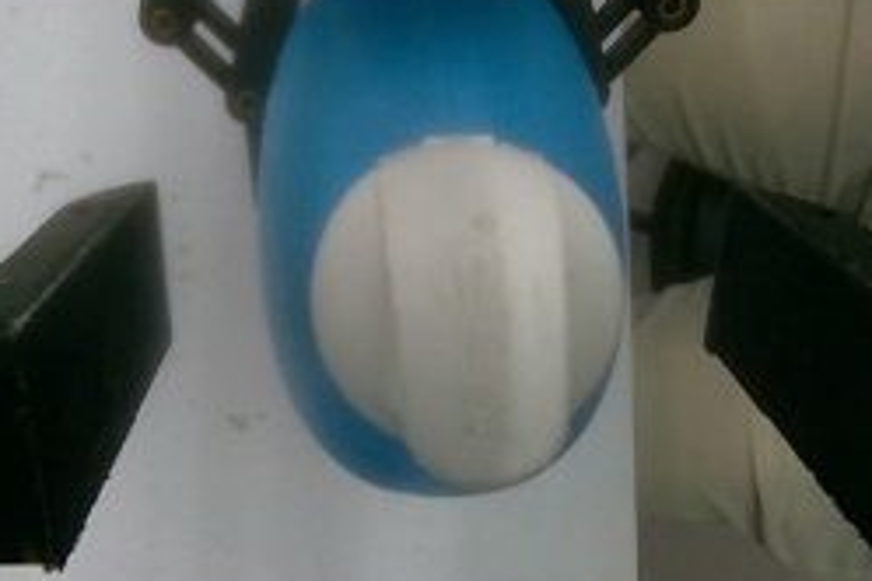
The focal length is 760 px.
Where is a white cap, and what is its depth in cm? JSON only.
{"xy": [467, 309], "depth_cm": 7.9}
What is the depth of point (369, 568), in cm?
31.3
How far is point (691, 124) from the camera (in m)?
0.474
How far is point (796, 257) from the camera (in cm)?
8.5
